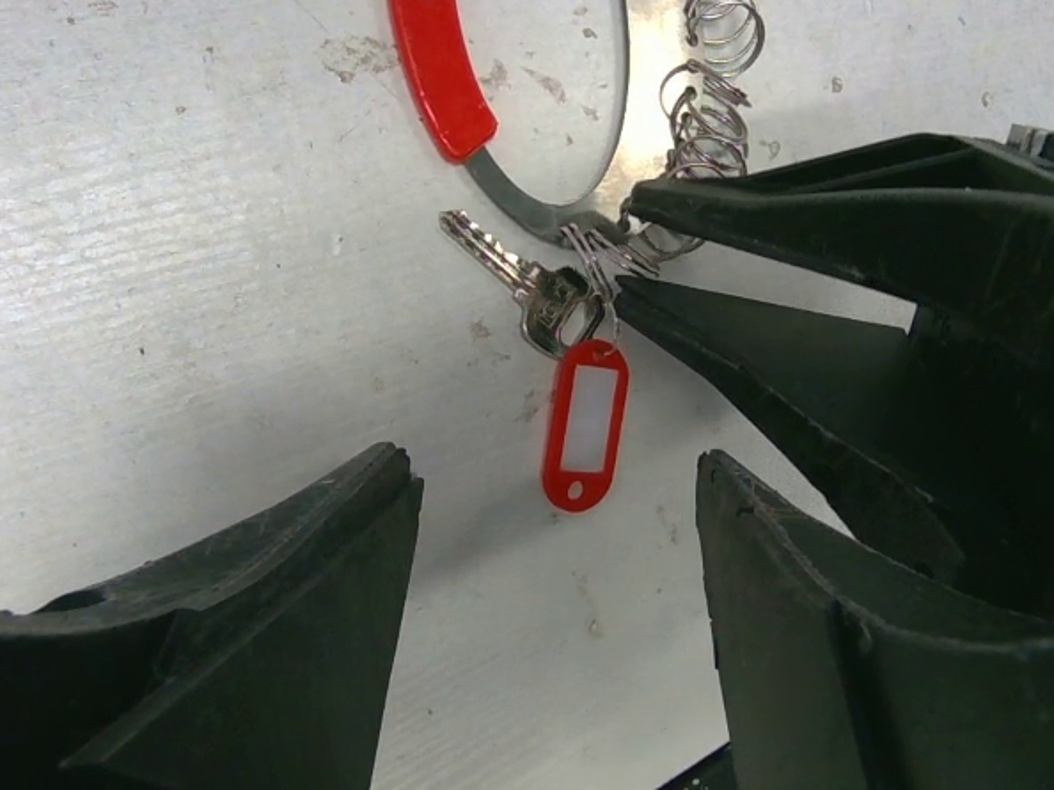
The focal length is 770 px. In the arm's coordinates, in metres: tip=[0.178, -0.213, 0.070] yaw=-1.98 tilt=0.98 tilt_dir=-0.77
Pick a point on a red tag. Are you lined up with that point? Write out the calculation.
Red tag: pixel (582, 426)
Where the gripper would land if it went straight down: (453, 438)
Offset right in the picture ≈ 0.038 m
Offset up in the picture ≈ 0.002 m
Picture right, in the arm's axes = (cos(yaw), sin(yaw)) = (cos(-1.98), sin(-1.98)) = (-0.398, -0.917)
Picture up, in the arm's axes = (-sin(yaw), cos(yaw)) = (0.917, -0.398)
Move = offset right × picture right + offset up × picture up = 0.038 × (-0.398, -0.917) + 0.002 × (0.917, -0.398) = (-0.013, -0.036) m
Goal = tip + move = (0.178, -0.213) + (-0.013, -0.036) = (0.165, -0.249) m
Length of the move = √((-0.013)² + (-0.036)²) = 0.038 m
Lined up (within 0.02 m)? 0.038 ≥ 0.02, so no
